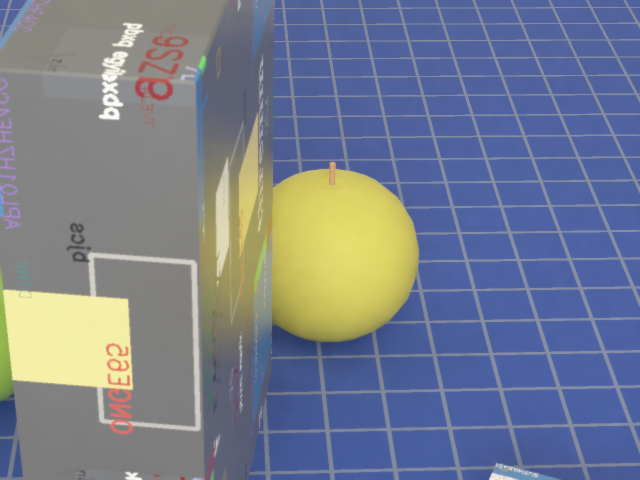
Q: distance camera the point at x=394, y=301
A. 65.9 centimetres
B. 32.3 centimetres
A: A. 65.9 centimetres
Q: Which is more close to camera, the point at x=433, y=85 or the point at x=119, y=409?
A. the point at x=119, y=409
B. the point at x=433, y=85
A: A. the point at x=119, y=409
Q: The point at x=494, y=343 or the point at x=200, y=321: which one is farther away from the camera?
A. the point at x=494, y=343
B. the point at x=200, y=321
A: A. the point at x=494, y=343
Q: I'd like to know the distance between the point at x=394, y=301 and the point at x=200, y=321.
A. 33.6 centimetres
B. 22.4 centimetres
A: B. 22.4 centimetres
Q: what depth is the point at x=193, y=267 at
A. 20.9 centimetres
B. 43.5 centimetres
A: B. 43.5 centimetres
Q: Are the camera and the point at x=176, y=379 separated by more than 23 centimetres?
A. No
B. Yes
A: B. Yes
